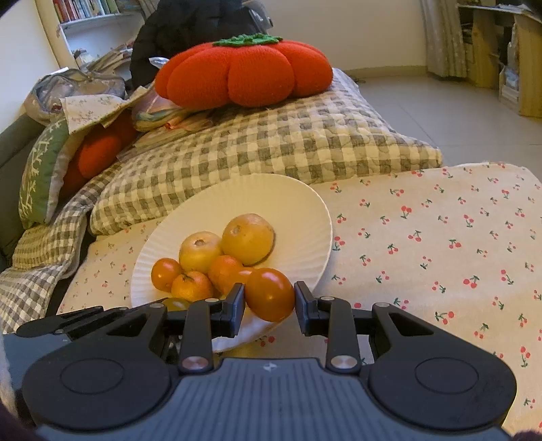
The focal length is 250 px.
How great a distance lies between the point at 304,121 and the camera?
32.8 centimetres

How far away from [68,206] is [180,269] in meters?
0.404

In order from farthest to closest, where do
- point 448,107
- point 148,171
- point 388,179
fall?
point 448,107 → point 148,171 → point 388,179

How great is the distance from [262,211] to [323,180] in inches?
3.80

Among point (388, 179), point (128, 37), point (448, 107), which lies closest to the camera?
point (388, 179)

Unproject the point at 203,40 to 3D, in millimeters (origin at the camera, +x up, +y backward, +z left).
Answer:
(779, -791, 268)

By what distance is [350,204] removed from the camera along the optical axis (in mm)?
280

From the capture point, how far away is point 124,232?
39.6cm

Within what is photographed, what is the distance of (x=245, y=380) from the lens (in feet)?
0.167

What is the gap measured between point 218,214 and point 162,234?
73mm

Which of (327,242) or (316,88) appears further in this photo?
(316,88)

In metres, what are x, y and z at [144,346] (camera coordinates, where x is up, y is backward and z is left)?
(-0.032, -0.059, 0.035)

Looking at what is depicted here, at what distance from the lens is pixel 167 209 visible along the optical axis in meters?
0.376

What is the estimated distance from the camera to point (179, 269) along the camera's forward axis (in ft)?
0.760

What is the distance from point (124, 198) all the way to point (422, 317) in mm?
447

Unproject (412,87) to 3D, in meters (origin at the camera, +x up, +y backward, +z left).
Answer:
(1.089, -1.447, -1.083)

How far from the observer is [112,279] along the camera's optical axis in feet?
1.070

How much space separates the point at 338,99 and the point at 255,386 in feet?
1.383

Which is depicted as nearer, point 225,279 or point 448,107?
point 225,279

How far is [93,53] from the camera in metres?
1.086

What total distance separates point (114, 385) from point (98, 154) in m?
0.651

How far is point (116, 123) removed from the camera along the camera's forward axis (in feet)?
1.734

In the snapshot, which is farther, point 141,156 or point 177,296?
point 141,156
